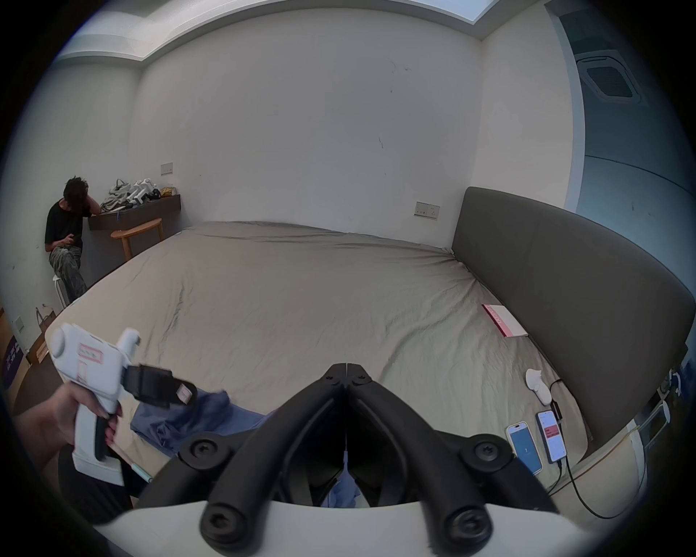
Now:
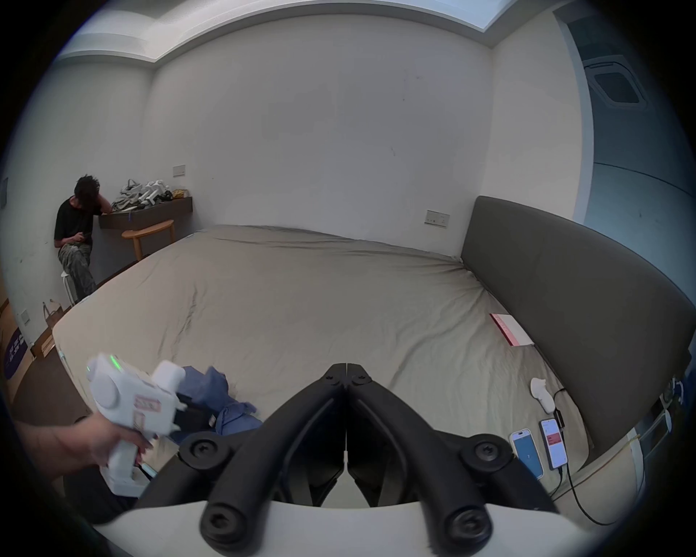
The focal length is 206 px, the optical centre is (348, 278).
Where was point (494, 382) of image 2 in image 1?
[488, 374]
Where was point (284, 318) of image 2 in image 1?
[270, 313]
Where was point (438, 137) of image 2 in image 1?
[427, 129]
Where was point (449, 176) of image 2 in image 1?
[438, 167]
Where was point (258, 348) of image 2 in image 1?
[244, 343]
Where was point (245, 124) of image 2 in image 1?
[233, 119]
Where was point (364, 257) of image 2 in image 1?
[353, 250]
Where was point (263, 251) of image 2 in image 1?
[251, 246]
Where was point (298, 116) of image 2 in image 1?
[285, 109]
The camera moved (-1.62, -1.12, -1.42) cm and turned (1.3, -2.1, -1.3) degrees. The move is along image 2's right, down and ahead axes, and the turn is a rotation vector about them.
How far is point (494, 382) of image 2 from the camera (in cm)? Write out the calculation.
Match in image 1: (488, 374)
Lens distortion: too large to triangulate
Depth ≈ 44.9 cm
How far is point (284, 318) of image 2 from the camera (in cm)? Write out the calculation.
Match in image 1: (270, 313)
Lens distortion: small
Corrected for the turn = (270, 313) rotated by (-1.3, 2.1, 1.3) degrees = (277, 316)
Parallax in x = 277 - 284 = -7 px, too small to triangulate
Depth ≈ 61.4 cm
